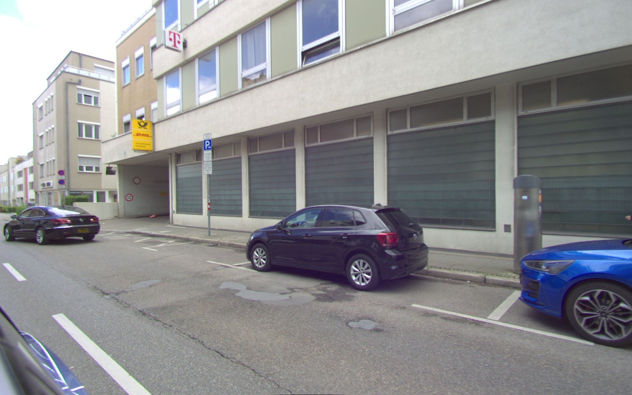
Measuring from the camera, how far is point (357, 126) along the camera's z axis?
10.7 m

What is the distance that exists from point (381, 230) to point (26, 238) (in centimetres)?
1410

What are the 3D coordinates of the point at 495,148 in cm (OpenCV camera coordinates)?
(444, -111, 790)

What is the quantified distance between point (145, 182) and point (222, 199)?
1411cm

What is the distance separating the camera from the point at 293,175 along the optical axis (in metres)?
12.6

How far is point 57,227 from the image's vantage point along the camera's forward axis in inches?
465

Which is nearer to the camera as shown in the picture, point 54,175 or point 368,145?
point 368,145

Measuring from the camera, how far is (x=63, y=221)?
11972 millimetres

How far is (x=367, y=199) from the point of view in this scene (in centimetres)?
1035

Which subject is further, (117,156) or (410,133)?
(117,156)

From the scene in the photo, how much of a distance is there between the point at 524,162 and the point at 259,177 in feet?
31.4

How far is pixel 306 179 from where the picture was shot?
39.6 feet

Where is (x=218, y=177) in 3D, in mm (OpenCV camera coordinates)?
(-4492, -880, 15890)

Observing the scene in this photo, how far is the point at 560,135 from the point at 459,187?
237 centimetres

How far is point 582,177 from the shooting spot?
271 inches

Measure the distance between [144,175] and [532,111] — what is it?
86.4ft

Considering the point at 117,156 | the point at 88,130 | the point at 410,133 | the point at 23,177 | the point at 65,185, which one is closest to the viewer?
the point at 410,133

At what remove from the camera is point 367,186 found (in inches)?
408

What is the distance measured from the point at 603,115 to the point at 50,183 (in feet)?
122

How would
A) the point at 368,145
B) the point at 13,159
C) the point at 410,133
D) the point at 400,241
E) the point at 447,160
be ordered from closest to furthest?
1. the point at 400,241
2. the point at 447,160
3. the point at 410,133
4. the point at 368,145
5. the point at 13,159

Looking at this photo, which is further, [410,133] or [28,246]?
[28,246]

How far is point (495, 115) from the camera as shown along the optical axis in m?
7.91

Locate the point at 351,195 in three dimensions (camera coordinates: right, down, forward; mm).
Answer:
(1315, -18, 10843)
